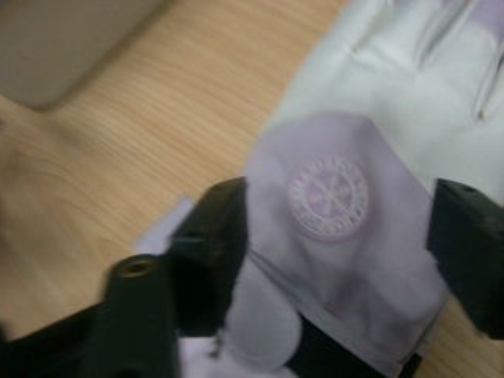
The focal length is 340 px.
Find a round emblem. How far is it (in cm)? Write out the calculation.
Pixel: (326, 191)
Opposite edges: (316, 159), (342, 237)
Span in pixels = sqrt((342 - 316)**2 + (237 - 159)**2) = 82 px
True span ~ 2.4 cm
Distance from the camera = focal length * true span / span in pixels = 340 * 2.4 / 82 = 10.0 cm
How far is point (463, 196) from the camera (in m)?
0.084
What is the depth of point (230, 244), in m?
0.078
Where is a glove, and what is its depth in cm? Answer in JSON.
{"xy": [457, 112], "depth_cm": 11.6}
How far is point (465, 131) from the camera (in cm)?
11.3
